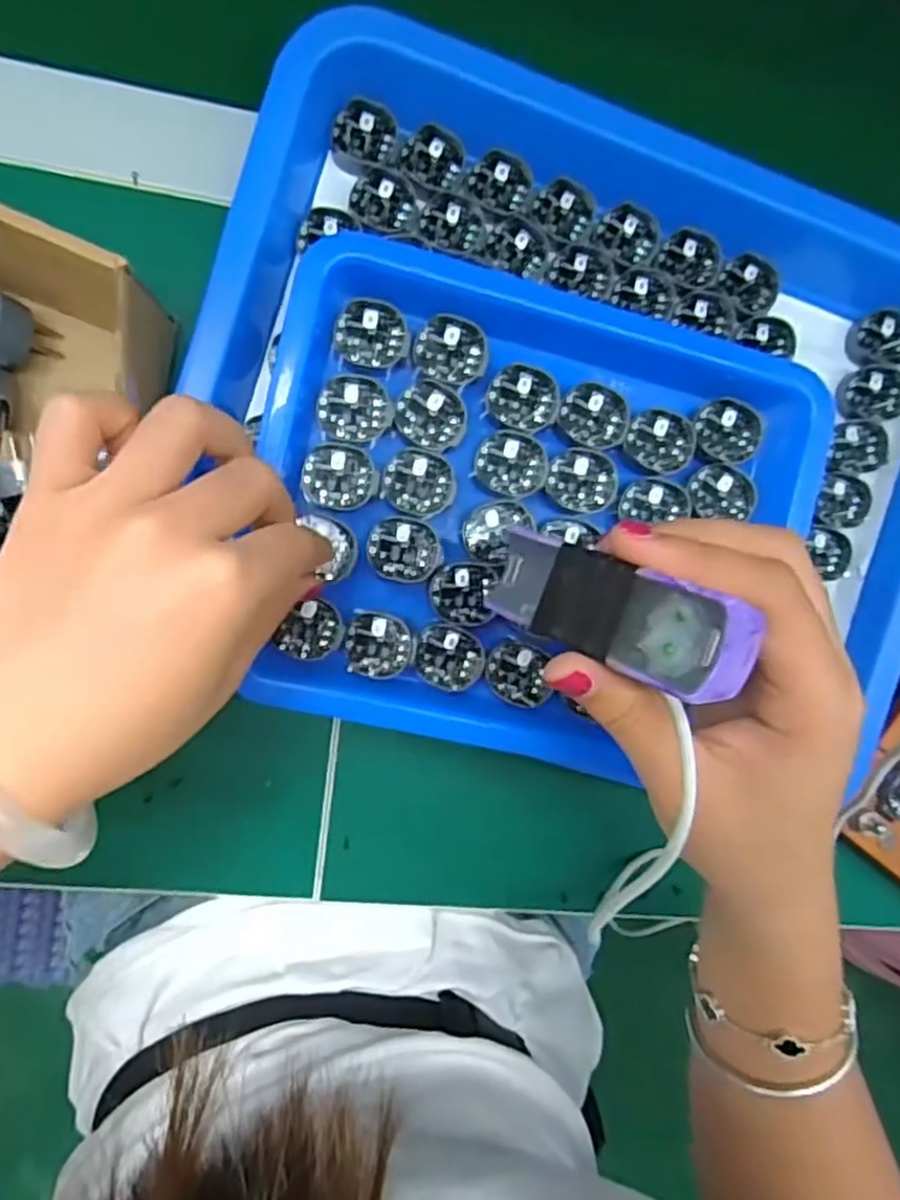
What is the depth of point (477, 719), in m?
0.273
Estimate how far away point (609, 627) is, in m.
0.189
